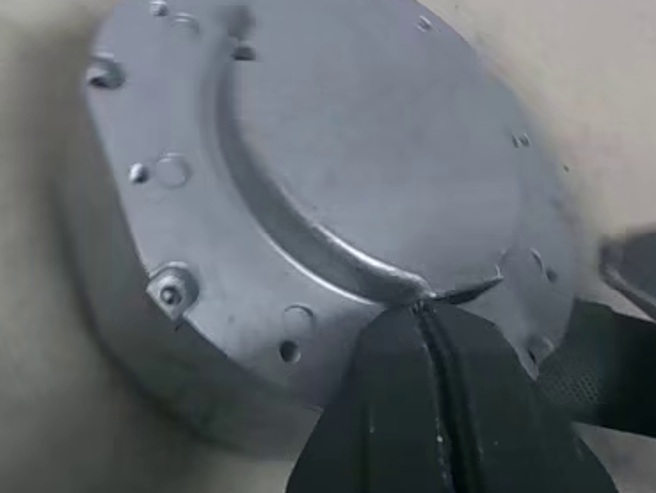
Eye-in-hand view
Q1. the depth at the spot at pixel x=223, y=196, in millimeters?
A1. 105 mm

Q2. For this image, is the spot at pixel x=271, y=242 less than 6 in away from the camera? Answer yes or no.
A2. yes

